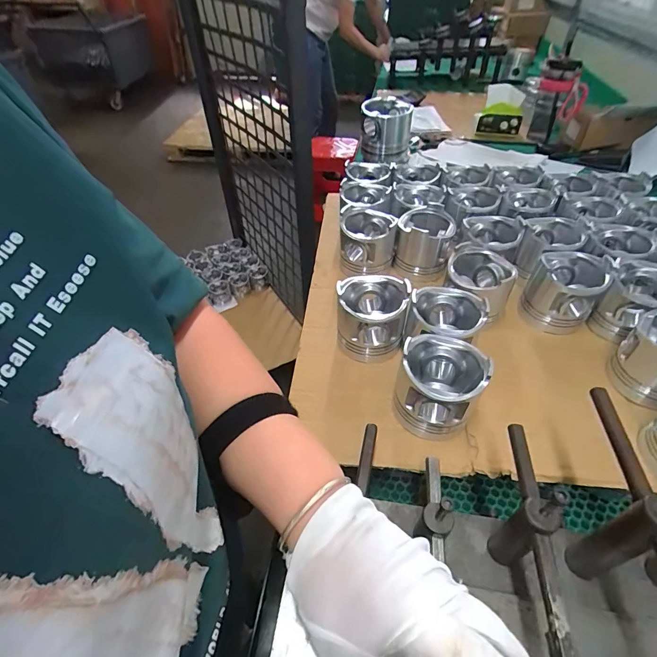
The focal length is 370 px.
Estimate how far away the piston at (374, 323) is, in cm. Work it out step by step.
Edge pixels: (373, 275), (373, 361)
True size ≈ 10.6 cm
Size in the image = 361 − 275 = 86 px
Distance from the camera = focal length × true size ÷ size in the image = 370 × 10.6 ÷ 86 = 45.6 cm
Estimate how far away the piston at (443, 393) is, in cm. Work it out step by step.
Edge pixels: (434, 334), (434, 439)
True size ≈ 10.9 cm
Size in the image = 439 − 334 = 105 px
Distance from the camera = focal length × true size ÷ size in the image = 370 × 10.9 ÷ 105 = 38.4 cm
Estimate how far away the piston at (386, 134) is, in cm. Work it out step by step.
Edge pixels: (388, 95), (388, 163)
True size ≈ 16.7 cm
Size in the image = 163 − 95 = 68 px
Distance from the camera = focal length × true size ÷ size in the image = 370 × 16.7 ÷ 68 = 90.9 cm
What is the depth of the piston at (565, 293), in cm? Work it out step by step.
Edge pixels: (521, 293), (605, 292)
True size ≈ 11.3 cm
Size in the image = √((605 − 521)² + (293 − 292)²) = 84 px
Distance from the camera = focal length × true size ÷ size in the image = 370 × 11.3 ÷ 84 = 49.8 cm
